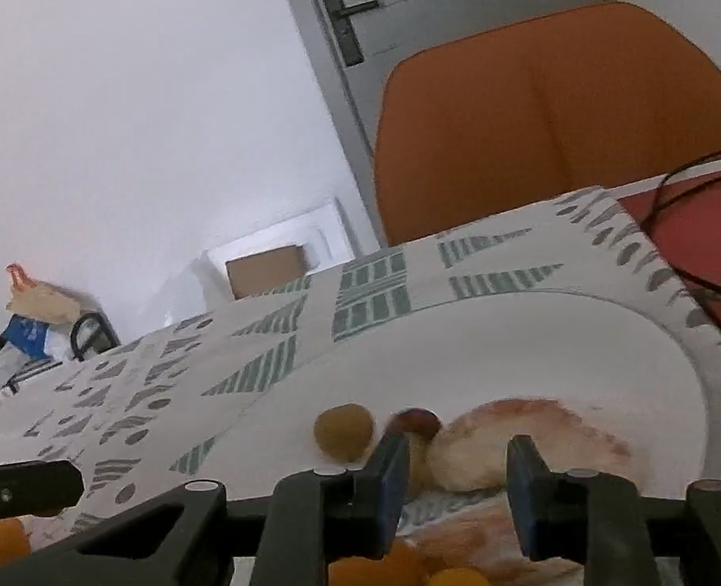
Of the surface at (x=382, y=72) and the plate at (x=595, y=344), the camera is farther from the surface at (x=382, y=72).
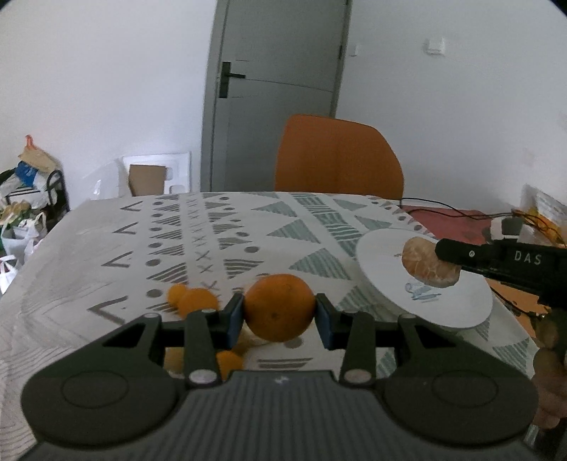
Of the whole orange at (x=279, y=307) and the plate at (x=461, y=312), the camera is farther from the plate.
